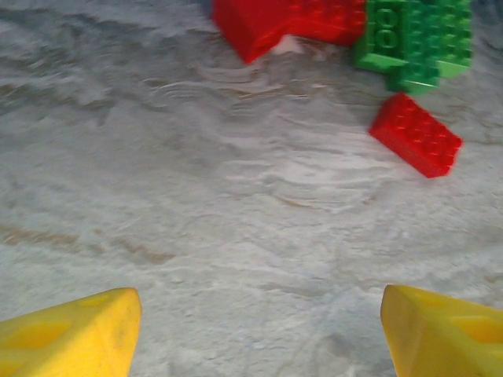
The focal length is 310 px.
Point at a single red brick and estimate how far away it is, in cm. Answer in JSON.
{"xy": [415, 133], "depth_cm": 21.4}
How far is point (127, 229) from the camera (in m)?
0.18
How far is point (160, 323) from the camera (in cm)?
18.0
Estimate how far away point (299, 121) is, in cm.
21.6
